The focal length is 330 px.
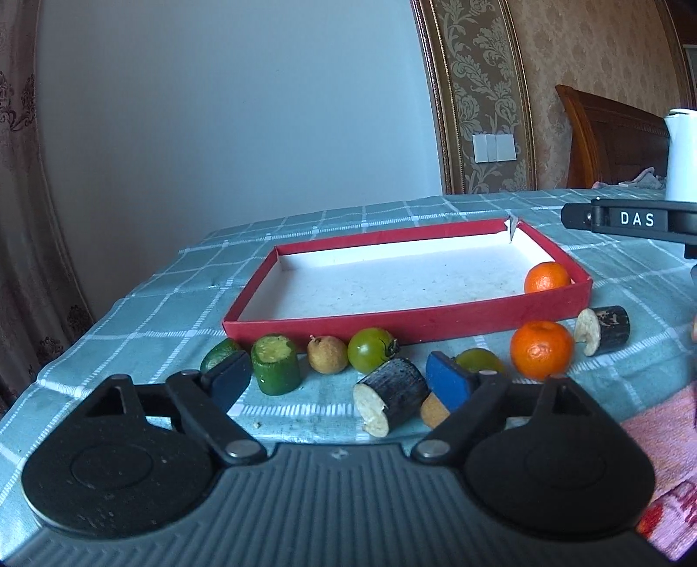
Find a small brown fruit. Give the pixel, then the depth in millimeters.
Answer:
[327, 354], 219 millimeters

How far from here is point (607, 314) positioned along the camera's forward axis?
0.551 feet

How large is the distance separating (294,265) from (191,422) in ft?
1.16

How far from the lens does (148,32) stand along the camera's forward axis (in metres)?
0.65

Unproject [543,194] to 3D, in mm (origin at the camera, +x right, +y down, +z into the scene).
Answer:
(476, -189, 629)

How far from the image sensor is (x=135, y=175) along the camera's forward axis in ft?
2.60

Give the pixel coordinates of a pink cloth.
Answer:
[671,458]

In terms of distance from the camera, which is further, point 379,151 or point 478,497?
point 379,151

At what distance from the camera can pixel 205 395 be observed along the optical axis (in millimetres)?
83

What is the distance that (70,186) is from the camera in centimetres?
73.5

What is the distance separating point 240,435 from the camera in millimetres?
66

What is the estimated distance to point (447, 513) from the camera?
0.04 m

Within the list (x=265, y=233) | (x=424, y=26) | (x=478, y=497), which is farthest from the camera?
(x=424, y=26)

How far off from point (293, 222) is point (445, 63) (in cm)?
66.3

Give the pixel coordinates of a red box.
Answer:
(410, 321)

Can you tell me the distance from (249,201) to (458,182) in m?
0.62

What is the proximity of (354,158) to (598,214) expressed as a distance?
0.83 m

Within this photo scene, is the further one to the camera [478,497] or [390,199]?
[390,199]

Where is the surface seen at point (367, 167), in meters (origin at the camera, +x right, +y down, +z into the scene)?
(0.083, -0.318, 0.911)

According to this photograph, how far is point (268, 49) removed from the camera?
29.28 inches
